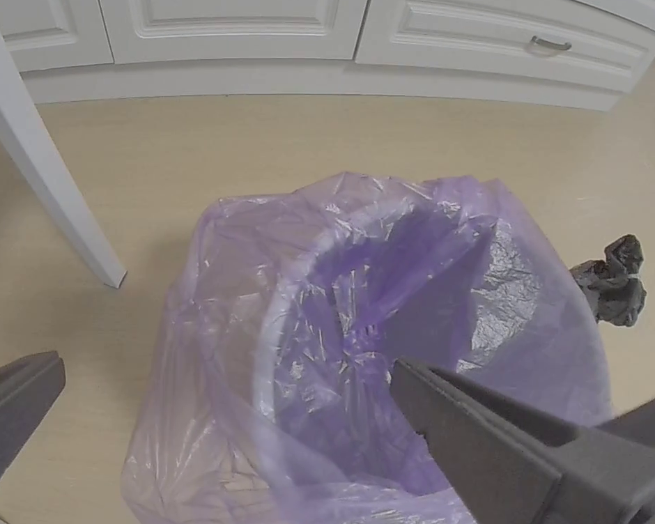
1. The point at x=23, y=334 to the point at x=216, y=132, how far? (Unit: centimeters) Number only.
41.6
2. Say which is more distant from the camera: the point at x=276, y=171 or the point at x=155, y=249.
point at x=276, y=171
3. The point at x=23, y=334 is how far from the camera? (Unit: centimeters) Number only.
34.1
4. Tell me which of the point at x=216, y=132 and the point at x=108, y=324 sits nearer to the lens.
point at x=108, y=324
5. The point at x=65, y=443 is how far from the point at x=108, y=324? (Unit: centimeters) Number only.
14.7
